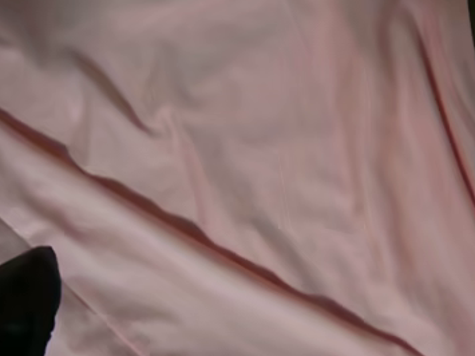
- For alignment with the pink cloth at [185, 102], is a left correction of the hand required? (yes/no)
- yes
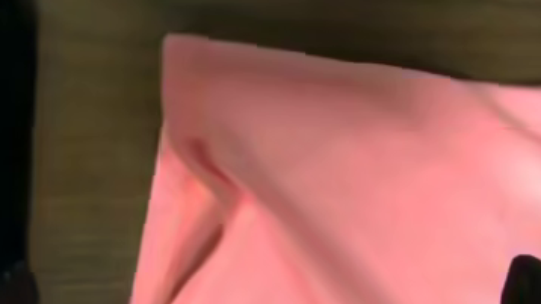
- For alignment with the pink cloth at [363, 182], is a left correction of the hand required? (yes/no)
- no
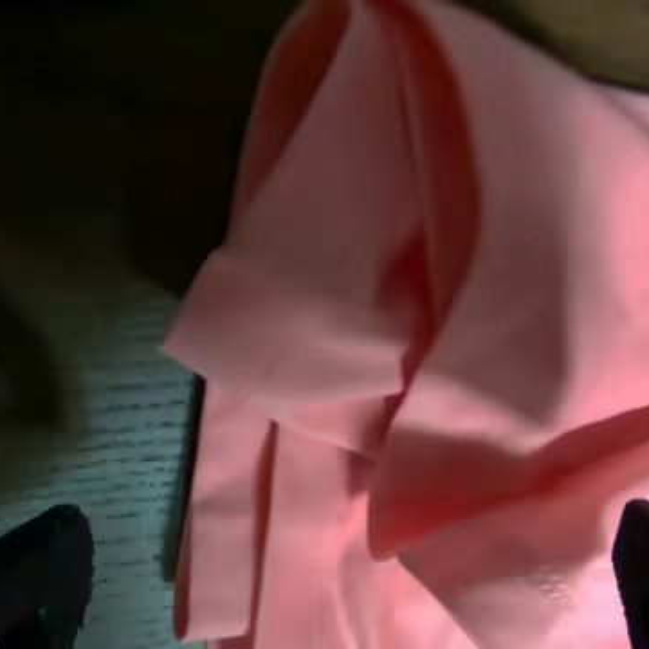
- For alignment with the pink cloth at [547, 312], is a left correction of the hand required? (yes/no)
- no
